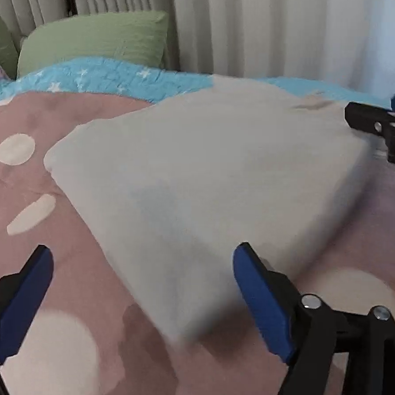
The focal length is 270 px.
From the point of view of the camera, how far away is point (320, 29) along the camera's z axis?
23.91 inches

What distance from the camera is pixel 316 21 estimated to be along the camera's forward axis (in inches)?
23.22

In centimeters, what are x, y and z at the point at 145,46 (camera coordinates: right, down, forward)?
(-10.5, -33.5, 53.7)

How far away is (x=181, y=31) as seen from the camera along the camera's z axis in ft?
2.364

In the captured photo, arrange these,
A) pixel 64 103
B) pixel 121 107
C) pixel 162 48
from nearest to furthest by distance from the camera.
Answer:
pixel 121 107 → pixel 64 103 → pixel 162 48

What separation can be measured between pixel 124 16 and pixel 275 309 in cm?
68.5

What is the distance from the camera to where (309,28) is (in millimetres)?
614

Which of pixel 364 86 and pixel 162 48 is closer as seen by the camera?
pixel 162 48

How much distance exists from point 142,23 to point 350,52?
586 mm

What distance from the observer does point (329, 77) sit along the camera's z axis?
0.710 metres

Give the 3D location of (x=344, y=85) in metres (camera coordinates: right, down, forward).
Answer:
(0.471, -0.324, 0.707)

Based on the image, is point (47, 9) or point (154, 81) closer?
point (154, 81)

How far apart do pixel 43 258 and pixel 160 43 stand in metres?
0.595

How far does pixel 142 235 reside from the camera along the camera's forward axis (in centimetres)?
14.8

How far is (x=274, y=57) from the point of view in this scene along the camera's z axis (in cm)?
72.1

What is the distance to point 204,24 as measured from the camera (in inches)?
27.46

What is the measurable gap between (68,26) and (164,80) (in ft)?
1.466
